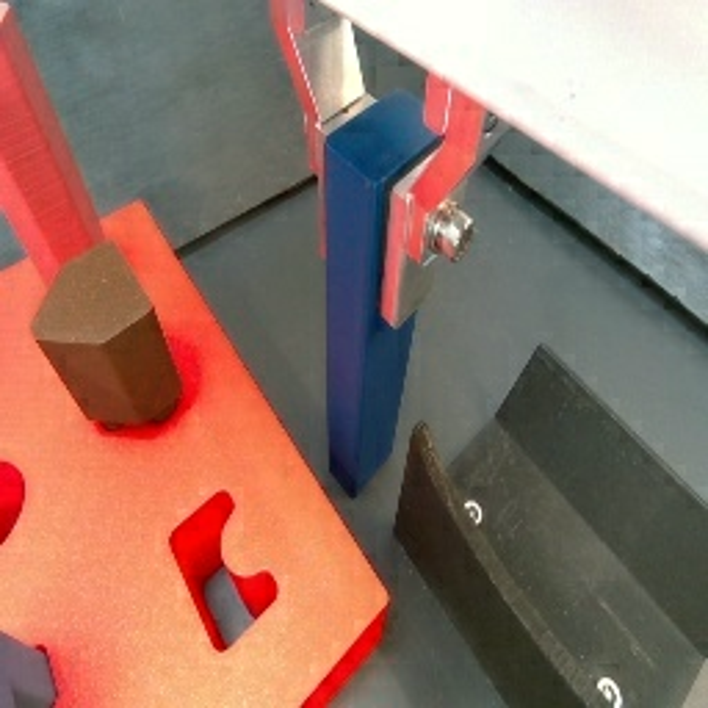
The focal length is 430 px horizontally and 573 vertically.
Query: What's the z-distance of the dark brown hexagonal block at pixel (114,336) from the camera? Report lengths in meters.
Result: approx. 0.15 m
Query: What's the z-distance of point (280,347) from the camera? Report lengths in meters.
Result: approx. 0.28 m
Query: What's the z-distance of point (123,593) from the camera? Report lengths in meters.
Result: approx. 0.16 m
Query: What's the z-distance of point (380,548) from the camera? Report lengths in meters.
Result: approx. 0.22 m
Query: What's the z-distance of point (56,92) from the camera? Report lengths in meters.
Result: approx. 0.27 m
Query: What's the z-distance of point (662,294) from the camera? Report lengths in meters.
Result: approx. 0.30 m
